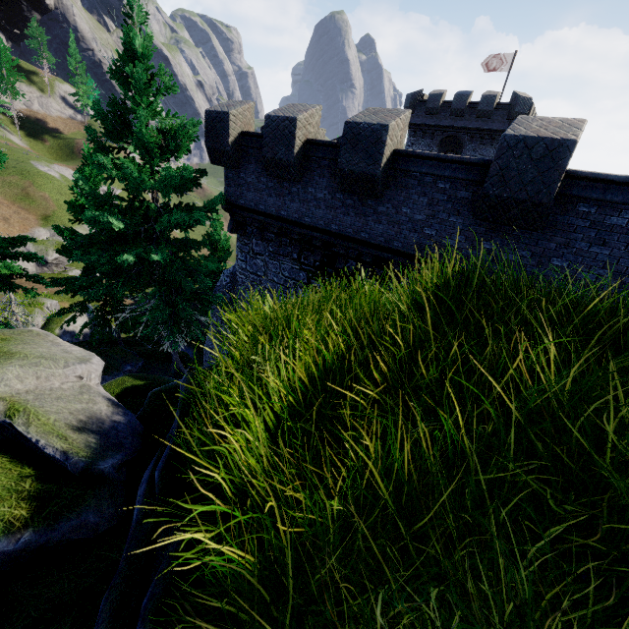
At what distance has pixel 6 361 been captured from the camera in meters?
3.68

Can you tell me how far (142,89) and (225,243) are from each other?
1603cm

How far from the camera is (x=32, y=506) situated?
2.87 meters

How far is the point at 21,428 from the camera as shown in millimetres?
3090

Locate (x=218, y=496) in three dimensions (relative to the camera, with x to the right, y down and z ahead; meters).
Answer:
(-0.68, 1.29, 2.23)

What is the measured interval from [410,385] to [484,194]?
22.6ft

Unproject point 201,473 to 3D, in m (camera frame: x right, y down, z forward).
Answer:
(-0.81, 1.14, 2.26)

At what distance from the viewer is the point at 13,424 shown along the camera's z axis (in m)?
3.10

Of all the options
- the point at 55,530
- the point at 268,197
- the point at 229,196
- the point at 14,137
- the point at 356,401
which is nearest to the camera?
the point at 356,401

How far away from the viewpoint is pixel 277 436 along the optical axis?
2.18m

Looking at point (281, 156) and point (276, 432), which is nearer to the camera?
point (276, 432)

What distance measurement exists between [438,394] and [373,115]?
29.2 feet

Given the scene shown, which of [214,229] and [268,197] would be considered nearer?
[268,197]

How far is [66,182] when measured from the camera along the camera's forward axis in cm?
4650

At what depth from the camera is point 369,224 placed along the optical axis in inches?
378

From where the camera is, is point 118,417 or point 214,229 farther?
point 214,229

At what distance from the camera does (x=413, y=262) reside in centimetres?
926

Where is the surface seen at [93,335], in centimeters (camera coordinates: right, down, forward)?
(-1095, 105, 1561)

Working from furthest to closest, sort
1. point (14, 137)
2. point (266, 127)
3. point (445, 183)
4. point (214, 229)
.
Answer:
point (14, 137) → point (214, 229) → point (266, 127) → point (445, 183)

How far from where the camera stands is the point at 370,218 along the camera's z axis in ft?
31.3

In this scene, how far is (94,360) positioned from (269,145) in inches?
332

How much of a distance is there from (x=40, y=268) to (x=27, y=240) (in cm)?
2913

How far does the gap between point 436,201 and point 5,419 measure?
9.09 meters
